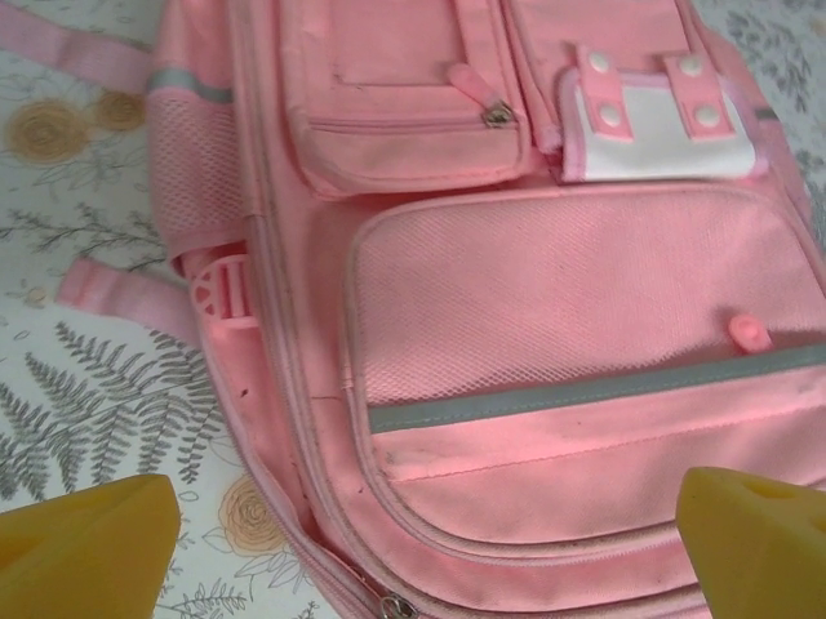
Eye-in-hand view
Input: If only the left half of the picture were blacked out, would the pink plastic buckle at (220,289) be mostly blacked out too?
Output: Yes
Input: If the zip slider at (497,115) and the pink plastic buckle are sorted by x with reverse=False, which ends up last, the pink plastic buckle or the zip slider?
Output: The zip slider
